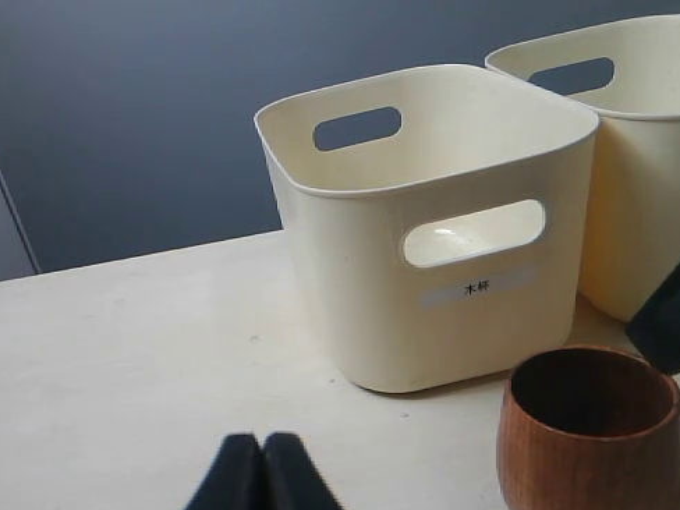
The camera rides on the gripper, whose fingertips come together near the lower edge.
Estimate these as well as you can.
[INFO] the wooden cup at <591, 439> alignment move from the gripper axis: 13.7 centimetres right, 8.0 centimetres down
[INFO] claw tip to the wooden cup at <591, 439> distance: 21.5 centimetres
